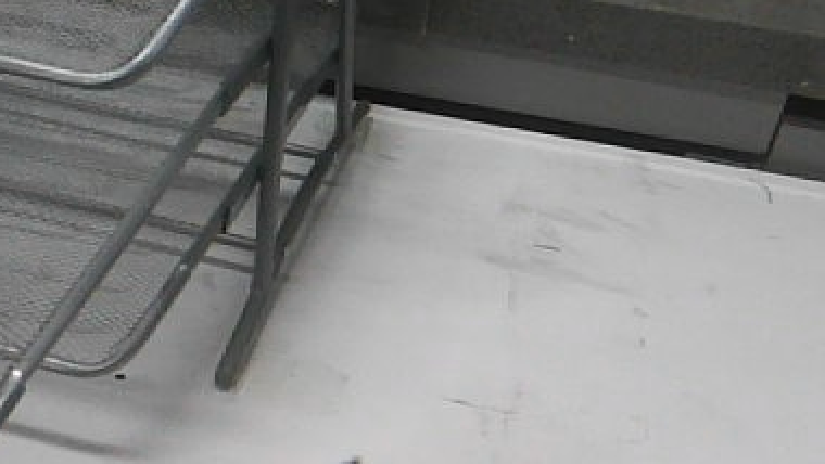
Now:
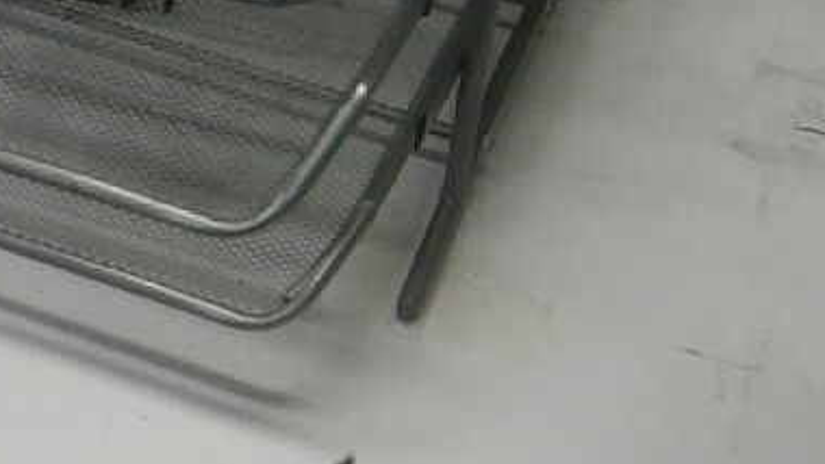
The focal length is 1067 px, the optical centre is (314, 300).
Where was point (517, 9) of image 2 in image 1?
[308, 162]
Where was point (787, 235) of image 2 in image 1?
[532, 319]
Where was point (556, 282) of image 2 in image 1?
[349, 358]
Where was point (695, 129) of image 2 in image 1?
[458, 248]
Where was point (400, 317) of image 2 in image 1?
[218, 385]
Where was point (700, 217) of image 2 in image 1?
[463, 309]
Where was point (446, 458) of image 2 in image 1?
out of view
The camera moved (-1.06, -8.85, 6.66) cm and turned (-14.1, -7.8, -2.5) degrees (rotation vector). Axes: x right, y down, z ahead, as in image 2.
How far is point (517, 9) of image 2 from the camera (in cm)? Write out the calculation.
Same point in image 1: (308, 162)
Lens distortion: small
Corrected for the turn = (308, 162) rotated by (14.1, 7.8, 2.5) degrees = (472, -119)
Shift in y = -119 - 9 = -128 px
Pixels from centre = -119 - 300 = -419 px
Depth = (focal length * move down - pixels from centre * move ahead) / shift = (1067 * (-8.85) - (-419) * 6.66) / (-128) = (-9442.95 - (-2790.54)) / (-128) = -6652.41 / (-128) = 52.0 cm
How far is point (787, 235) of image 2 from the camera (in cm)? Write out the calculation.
Same point in image 1: (532, 319)
Lens distortion: small
Corrected for the turn = (532, 319) rotated by (14.1, 7.8, 2.5) degrees = (702, 61)
Shift in y = 61 - 235 = -174 px
Pixels from centre = 61 - 300 = -239 px
Depth = (focal length * move down - pixels from centre * move ahead) / shift = (1067 * (-8.85) - (-239) * 6.66) / (-174) = (-9442.95 - (-1591.74)) / (-174) = -7851.21 / (-174) = 45.1 cm
